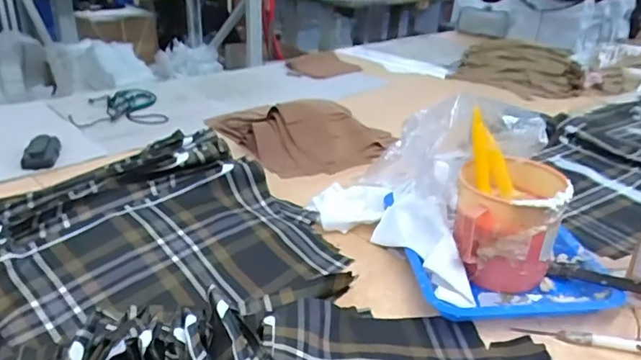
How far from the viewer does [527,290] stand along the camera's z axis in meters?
0.587

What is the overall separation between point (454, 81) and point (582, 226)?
75.8cm

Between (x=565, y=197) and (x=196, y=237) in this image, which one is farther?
(x=196, y=237)

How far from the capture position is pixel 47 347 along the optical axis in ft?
1.523

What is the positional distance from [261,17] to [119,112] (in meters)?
1.367

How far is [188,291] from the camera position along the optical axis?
1.781ft

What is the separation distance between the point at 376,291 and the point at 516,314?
15.3 cm

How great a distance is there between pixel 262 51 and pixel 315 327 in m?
2.122

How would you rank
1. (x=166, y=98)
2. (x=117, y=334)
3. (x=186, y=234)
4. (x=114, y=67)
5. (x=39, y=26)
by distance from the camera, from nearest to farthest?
(x=117, y=334) < (x=186, y=234) < (x=166, y=98) < (x=114, y=67) < (x=39, y=26)

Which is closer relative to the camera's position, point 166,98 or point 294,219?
point 294,219

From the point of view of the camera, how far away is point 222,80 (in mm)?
1326

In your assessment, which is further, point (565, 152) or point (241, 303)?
point (565, 152)

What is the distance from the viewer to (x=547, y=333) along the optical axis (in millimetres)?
520

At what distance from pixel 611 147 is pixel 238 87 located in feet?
2.843

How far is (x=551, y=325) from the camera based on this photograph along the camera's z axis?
52.5 cm

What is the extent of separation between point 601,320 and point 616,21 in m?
1.611

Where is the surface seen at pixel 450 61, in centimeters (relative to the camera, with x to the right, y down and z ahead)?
(37.1, -33.8, 143.9)

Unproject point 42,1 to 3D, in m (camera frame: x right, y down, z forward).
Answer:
(-1.275, -0.818, 2.317)

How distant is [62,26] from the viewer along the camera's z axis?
2289mm

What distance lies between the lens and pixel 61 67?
7.086 feet

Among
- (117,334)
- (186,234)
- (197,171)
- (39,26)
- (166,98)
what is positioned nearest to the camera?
(117,334)

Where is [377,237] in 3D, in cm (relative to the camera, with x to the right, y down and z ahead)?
(7.6, 7.6, 66.9)

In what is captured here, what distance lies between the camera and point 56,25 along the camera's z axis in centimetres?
234.1
